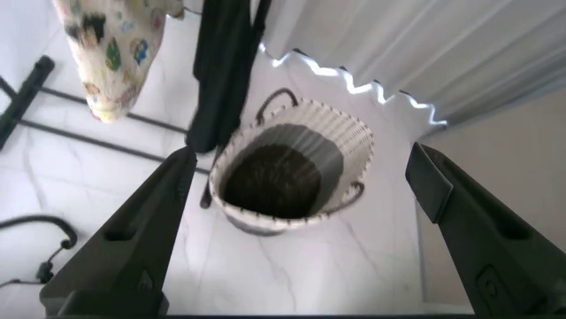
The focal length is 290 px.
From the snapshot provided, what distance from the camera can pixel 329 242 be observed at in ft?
3.959

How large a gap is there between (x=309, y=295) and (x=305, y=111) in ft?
2.336

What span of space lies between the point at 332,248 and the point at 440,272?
48.2 cm

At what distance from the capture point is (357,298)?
45.86 inches

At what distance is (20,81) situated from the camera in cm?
104.8

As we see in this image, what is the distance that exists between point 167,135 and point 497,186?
52.01 inches

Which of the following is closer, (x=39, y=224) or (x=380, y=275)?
(x=39, y=224)

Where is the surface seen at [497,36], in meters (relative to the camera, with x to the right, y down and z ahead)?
(0.882, -0.491, 1.141)

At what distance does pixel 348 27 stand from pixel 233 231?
3.201 ft

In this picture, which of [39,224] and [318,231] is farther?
[318,231]

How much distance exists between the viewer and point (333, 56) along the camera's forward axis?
141.9 cm

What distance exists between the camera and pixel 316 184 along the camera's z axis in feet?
3.718

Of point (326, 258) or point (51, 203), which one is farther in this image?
point (326, 258)

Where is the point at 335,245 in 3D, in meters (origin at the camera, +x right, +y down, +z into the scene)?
(0.237, 0.366, 1.212)

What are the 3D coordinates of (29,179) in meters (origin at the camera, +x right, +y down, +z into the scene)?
(-0.847, 0.071, 0.961)

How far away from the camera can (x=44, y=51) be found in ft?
3.646

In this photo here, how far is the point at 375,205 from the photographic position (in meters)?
1.342

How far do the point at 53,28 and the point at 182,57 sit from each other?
50.2 centimetres

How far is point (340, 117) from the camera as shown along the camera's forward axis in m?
0.921

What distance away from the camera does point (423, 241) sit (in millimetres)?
1327

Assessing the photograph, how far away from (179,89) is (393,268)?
1.219 m
